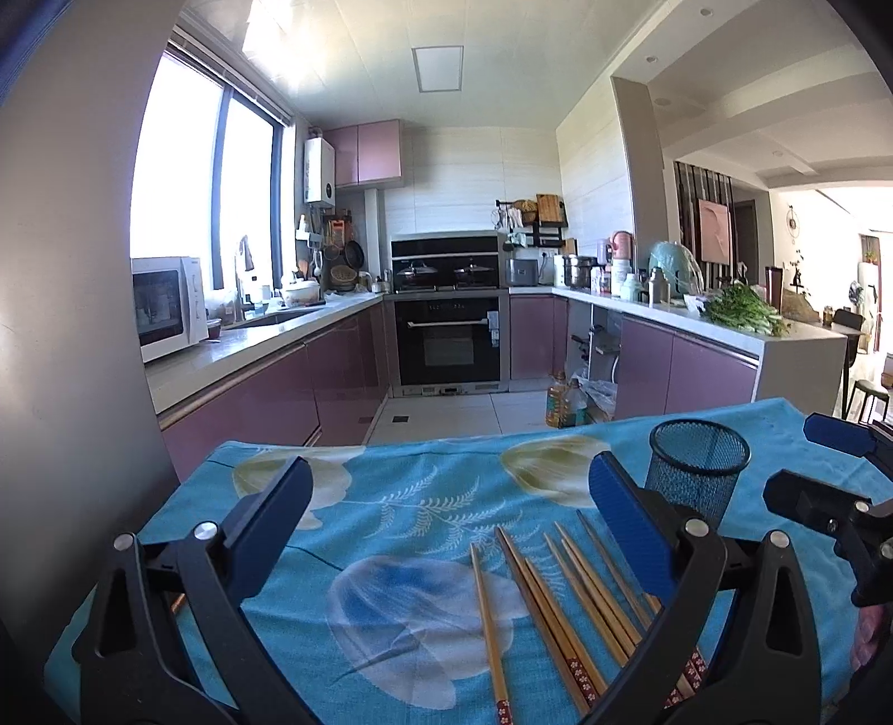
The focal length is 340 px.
The range from the camera to the blue flowered cloth is 0.19 metres.
From where the picture was taken, the oven at x=447, y=341 is about 2.52 metres away.
The width across the oven at x=447, y=341 works out to 0.88 metres.
